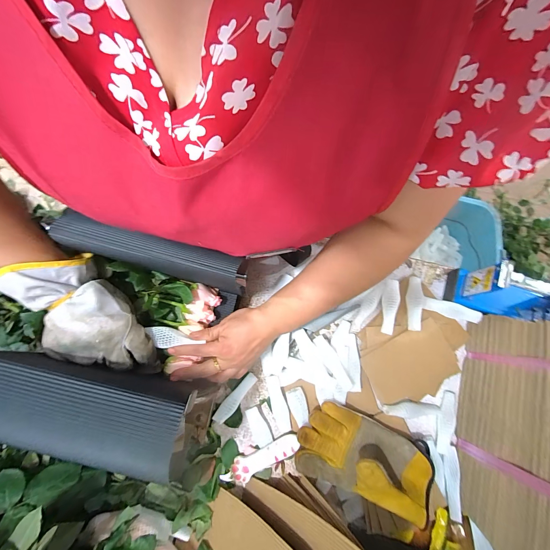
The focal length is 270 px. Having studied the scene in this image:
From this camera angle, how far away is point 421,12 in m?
0.121

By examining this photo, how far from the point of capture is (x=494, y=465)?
14.25 inches

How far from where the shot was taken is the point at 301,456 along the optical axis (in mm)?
409

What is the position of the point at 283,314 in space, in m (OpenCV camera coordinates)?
(0.011, 0.050, 0.354)

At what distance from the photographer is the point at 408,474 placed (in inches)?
15.83

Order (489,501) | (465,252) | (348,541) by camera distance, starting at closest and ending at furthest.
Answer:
1. (348,541)
2. (489,501)
3. (465,252)

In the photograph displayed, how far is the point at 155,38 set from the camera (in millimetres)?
151

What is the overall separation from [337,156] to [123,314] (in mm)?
307

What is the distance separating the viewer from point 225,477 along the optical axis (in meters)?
0.415

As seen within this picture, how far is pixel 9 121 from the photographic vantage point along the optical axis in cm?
16.9

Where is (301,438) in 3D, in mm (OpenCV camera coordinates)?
(39, 239, 401)

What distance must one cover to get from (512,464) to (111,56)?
1.833 ft

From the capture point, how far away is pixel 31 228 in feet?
1.043

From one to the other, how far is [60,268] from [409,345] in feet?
1.658

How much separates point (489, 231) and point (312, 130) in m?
1.297

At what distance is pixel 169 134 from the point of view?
0.529 ft

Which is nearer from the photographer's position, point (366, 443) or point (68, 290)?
point (68, 290)

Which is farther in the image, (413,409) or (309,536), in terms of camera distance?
(413,409)

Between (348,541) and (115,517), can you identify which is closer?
(348,541)

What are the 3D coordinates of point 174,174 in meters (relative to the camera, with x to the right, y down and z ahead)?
(-0.058, -0.058, 0.158)

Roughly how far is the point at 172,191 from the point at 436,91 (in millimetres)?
156

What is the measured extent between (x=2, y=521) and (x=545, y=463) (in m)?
0.623

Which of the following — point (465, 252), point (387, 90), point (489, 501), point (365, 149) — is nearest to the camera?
point (387, 90)
